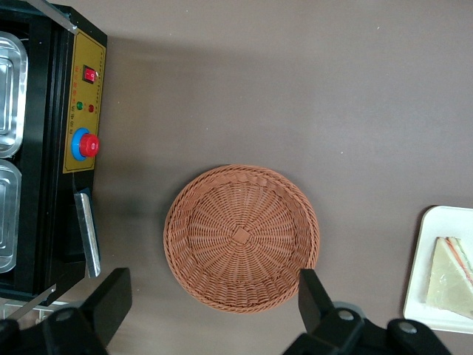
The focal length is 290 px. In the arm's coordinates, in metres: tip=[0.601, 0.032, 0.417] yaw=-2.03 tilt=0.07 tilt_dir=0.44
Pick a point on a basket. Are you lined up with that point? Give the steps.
Basket: pixel (242, 236)
Spot straight below the gripper: (241, 183)
Gap right in the image ≈ 0.001 m
Gap up in the image ≈ -0.109 m
Image right, in the arm's axes = (cos(yaw), sin(yaw)) = (cos(-2.03), sin(-2.03)) = (-0.443, -0.896)
Image up, in the arm's axes = (-sin(yaw), cos(yaw)) = (0.896, -0.443)
Move = gap right · image right + gap up · image up = 0.001 · (-0.443, -0.896) + (-0.109) · (0.896, -0.443) = (-0.098, 0.047) m
Target = tip + move = (0.601, 0.032) + (-0.098, 0.047) = (0.503, 0.079) m
Length of the move = √((-0.098)² + 0.047²) = 0.109 m
Lined up (within 0.02 m)? 0.109 ≥ 0.02, so no
